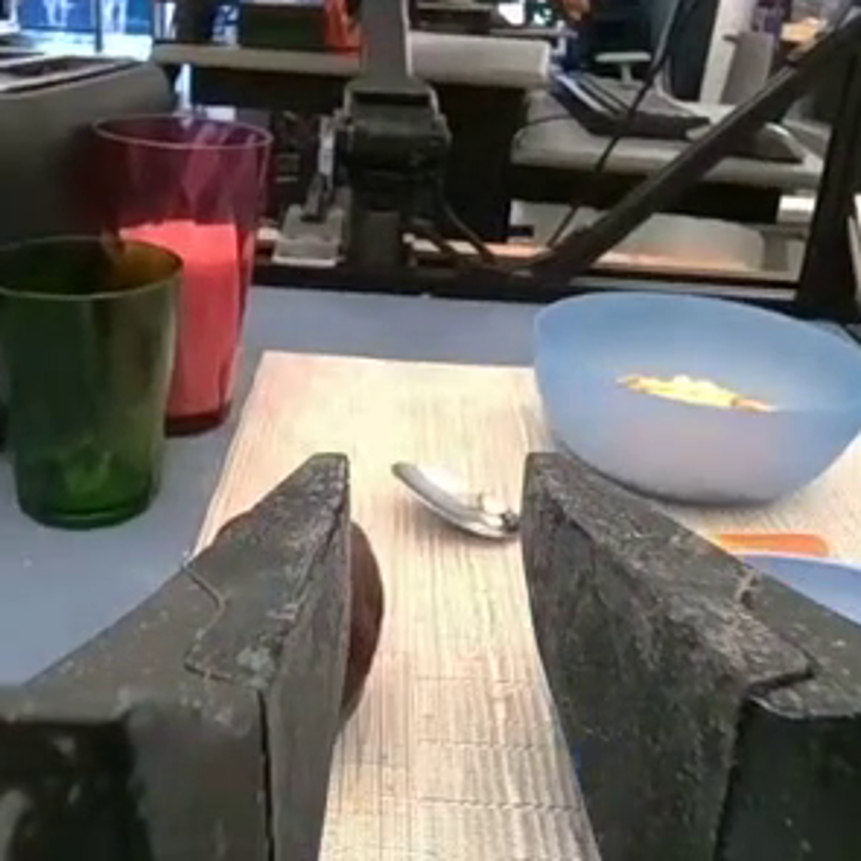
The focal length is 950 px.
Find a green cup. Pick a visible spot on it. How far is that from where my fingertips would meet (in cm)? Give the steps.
Where the fingertips would meet: pixel (442, 510), depth ≈ 11.0 cm
Green cup: pixel (103, 462), depth ≈ 40.5 cm
Ahead = object depth − fingertip depth = 40.5 − 11.0 = 29.5 cm
Right of the fingertips ≈ -11.8 cm
Down from the fingertips ≈ 3.1 cm
Total distance = √(ahead² + right² + down²) = √(29.5² + (-11.8)² + 3.1²) = 31.9 cm
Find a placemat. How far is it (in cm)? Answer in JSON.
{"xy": [453, 777], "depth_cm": 29.7}
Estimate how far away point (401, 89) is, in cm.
72.4
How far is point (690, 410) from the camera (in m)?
0.415
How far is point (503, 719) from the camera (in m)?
0.321
